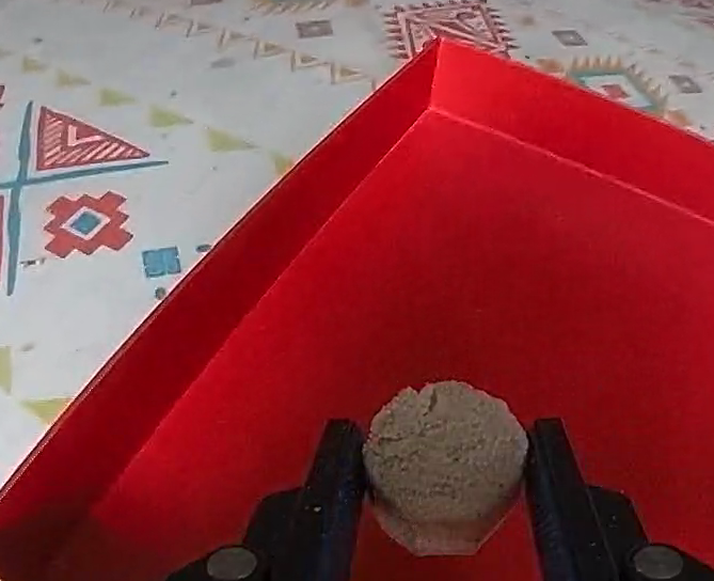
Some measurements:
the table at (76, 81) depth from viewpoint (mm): 268
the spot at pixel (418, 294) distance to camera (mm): 198
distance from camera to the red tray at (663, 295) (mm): 205
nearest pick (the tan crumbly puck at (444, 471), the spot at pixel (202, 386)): tan crumbly puck at (444, 471)
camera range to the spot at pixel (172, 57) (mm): 286
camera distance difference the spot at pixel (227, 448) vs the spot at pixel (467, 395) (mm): 46
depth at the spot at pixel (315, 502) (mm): 94
